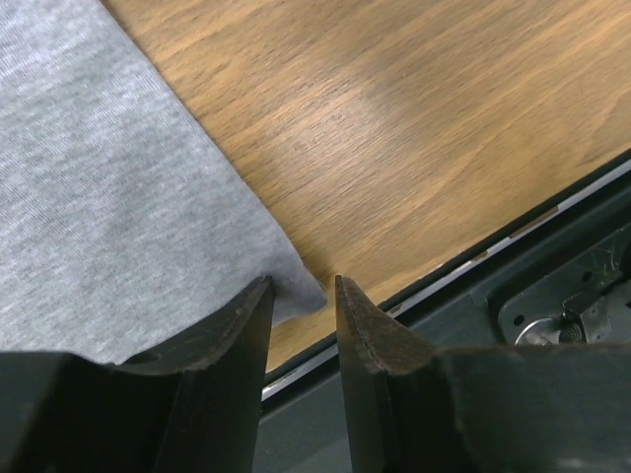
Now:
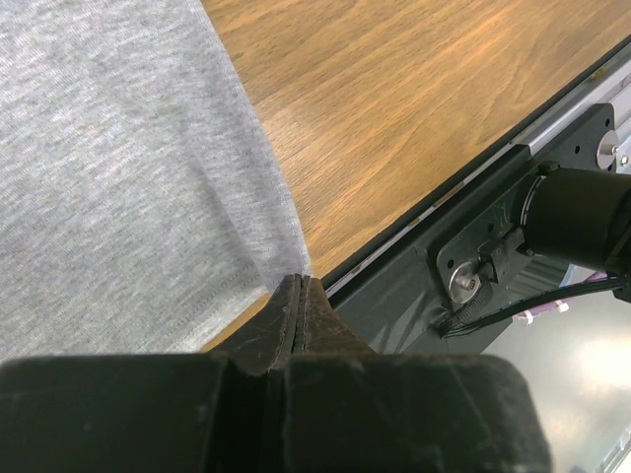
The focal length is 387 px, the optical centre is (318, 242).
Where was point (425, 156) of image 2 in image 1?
[494, 183]
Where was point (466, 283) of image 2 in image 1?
[542, 343]
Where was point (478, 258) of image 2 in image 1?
[562, 315]
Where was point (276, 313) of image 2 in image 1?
on the gripper
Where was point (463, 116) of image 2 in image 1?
[560, 128]
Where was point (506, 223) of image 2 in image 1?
[612, 271]
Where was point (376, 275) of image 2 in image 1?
[412, 327]
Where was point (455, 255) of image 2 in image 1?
[526, 310]
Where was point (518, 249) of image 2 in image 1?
[628, 306]
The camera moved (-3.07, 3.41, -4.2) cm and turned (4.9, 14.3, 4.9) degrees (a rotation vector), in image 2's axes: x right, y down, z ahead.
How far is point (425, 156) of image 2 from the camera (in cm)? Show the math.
Match in image 1: (494, 183)
Lens distortion: small
Corrected for the turn = (494, 183) rotated by (-4.9, -14.3, -4.9) degrees = (383, 210)
Shift in y = 210 - 156 = 54 px
Pixels from centre = 210 - 242 = -32 px
Depth = (focal length * move down - pixels from centre * move ahead) / shift = (387 * 3.41 - (-32) * (-4.2)) / 54 = (1319.67 - 134.4) / 54 = 1185.27 / 54 = 21.9 cm
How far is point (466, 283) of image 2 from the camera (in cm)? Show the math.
Match in image 1: (542, 343)
Lens distortion: small
Corrected for the turn = (542, 343) rotated by (-4.9, -14.3, -4.9) degrees = (439, 352)
Shift in y = 352 - 283 = 69 px
Pixels from centre = 352 - 242 = 110 px
Depth = (focal length * move down - pixels from centre * move ahead) / shift = (387 * 3.41 - 110 * (-4.2)) / 69 = (1319.67 - (-462)) / 69 = 1781.67 / 69 = 25.8 cm
